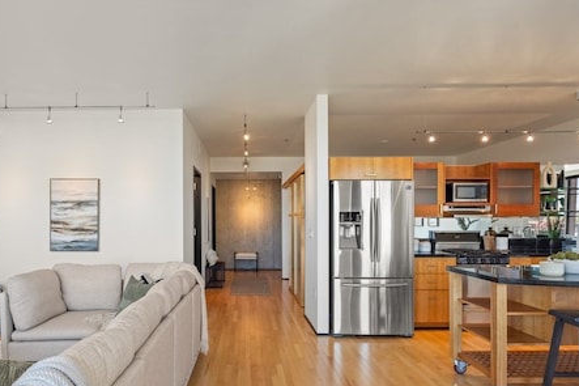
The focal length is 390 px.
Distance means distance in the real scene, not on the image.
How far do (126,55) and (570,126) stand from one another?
630 centimetres

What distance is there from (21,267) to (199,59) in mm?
3565

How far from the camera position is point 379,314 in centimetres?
474

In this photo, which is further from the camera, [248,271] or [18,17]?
[248,271]

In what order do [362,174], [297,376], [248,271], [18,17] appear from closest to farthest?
[18,17] < [297,376] < [362,174] < [248,271]

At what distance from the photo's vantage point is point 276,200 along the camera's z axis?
1099 centimetres

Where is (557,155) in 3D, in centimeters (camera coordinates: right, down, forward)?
(404, -54, 660)

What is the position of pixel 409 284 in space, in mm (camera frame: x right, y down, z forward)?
(1426, 1120, 4840)

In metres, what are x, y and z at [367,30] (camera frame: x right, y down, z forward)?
(0.59, -1.25, 3.25)

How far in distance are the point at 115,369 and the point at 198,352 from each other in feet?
7.76

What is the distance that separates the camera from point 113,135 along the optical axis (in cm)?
491

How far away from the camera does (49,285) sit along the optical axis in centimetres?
339

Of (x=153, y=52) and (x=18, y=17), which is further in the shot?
(x=153, y=52)

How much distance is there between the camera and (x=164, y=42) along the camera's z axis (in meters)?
3.21

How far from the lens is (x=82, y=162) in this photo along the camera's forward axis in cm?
482

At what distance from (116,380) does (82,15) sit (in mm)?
2543

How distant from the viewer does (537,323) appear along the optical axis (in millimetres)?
3697

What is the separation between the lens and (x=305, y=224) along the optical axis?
225 inches

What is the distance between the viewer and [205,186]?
7.59m

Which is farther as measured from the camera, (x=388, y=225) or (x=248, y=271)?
(x=248, y=271)

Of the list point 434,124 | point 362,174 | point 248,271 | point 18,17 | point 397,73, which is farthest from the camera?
point 248,271

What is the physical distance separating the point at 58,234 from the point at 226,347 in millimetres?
2656

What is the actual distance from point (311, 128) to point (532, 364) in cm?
332
